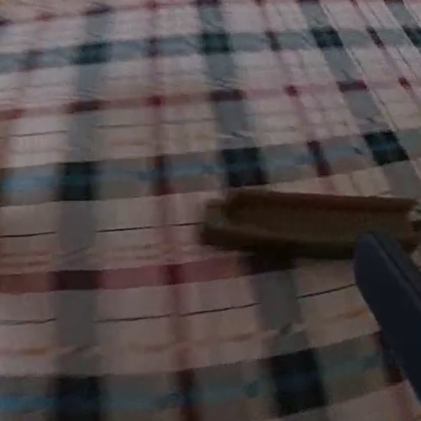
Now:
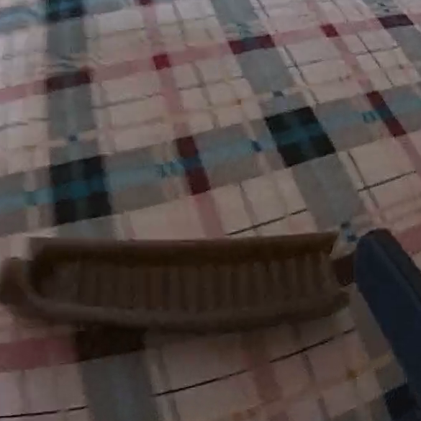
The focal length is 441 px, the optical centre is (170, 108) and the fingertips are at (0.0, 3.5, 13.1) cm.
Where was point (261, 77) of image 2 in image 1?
[359, 108]
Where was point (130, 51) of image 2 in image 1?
[269, 81]
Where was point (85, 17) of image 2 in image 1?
[232, 53]
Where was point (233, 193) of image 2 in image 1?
[345, 178]
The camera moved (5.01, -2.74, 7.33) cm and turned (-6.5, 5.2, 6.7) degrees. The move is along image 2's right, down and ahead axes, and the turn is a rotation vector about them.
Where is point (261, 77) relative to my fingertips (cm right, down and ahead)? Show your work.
In image 1: (359, 108)
Lens distortion: too large to triangulate
Depth by eye ~ 18.2 cm
Right of the camera = (x - centre x) * depth / focal length = (261 - 170) * 18.2 / 441 = 3.8 cm
Down from the camera = (y - centre y) * depth / focal length = (77 - 108) * 18.2 / 441 = -1.3 cm
From the fingertips = (right, down, depth) - fingertips = (3.8, -1.3, 18.2) - (0.0, 3.5, 13.1) = (3.8, -4.8, 5.1) cm
Is that point where the fingertips would close? no
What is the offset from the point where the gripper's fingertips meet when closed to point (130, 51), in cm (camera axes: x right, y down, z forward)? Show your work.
In image 1: (269, 81)
Lens distortion: small
With the camera's turn undone = (269, 81) rotated by (6.5, -5.2, -6.7) degrees = (222, 22)
Shift in x = 222 - 130 = 92 px
Pixels from centre = 222 - 170 = 52 px
Depth = (focal length * move right - pixels from centre * move ahead) / shift = (441 * 5.01 - 52 * 7.33) / 92 = (2209.41 - 381.16) / 92 = 1828.25 / 92 = 19.9 cm
Right of the camera = (x - centre x) * depth / focal length = (130 - 170) * 19.9 / 441 = -1.8 cm
Down from the camera = (y - centre y) * depth / focal length = (51 - 108) * 19.9 / 441 = -2.6 cm
From the fingertips = (right, down, depth) - fingertips = (-1.8, -2.6, 19.9) - (0.0, 3.5, 13.1) = (-1.8, -6.1, 6.8) cm
Is that point where the fingertips would close? no
